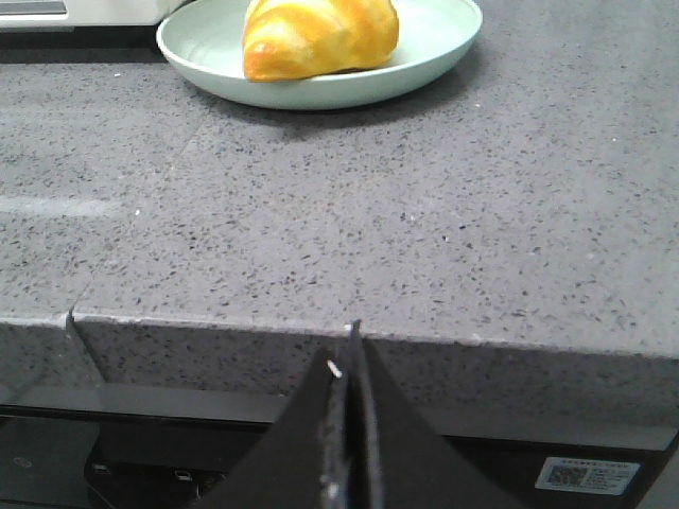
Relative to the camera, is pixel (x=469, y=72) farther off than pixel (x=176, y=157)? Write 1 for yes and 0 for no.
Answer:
1
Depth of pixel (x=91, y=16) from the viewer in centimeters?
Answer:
33.2 centimeters
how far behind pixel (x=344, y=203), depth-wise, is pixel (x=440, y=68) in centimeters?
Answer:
5.6 centimeters
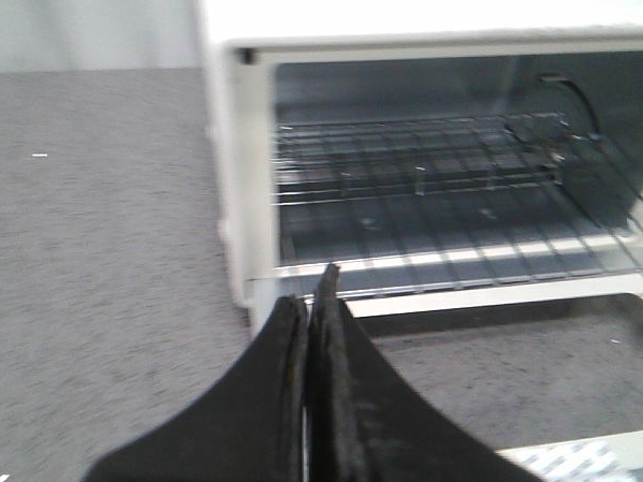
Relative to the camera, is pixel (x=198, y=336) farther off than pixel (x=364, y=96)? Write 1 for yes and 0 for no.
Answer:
0
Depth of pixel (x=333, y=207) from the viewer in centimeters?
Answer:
41.4 centimeters
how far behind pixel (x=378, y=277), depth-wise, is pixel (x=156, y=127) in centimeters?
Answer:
19.0 centimeters
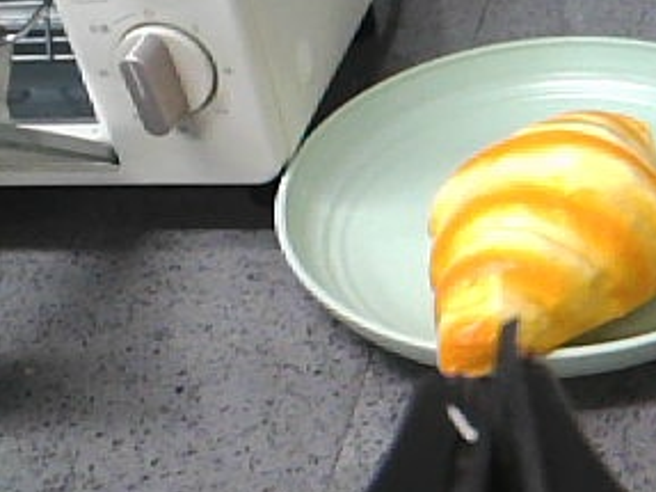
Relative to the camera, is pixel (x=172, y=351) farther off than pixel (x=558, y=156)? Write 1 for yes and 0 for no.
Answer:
1
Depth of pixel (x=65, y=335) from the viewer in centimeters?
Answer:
42.2 centimeters
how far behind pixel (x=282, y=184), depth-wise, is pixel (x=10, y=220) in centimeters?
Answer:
7.2 centimeters
